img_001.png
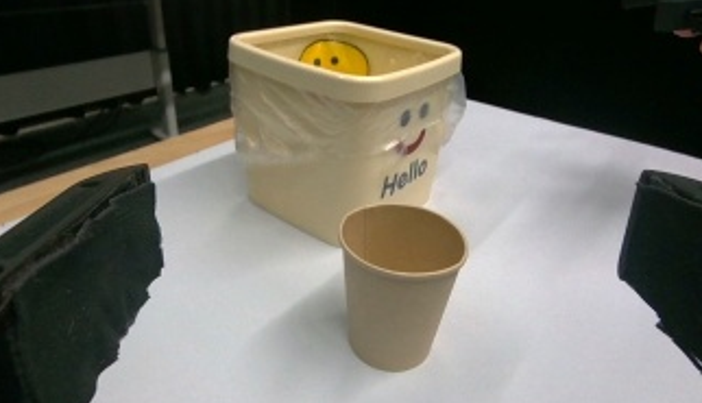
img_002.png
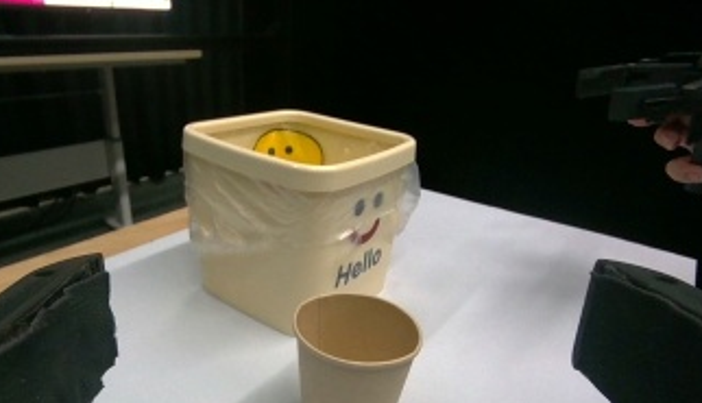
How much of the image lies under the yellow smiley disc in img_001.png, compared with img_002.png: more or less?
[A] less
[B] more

[B]

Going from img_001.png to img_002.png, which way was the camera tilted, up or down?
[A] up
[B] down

[A]

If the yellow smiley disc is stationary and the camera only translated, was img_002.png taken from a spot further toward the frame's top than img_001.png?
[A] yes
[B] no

[A]

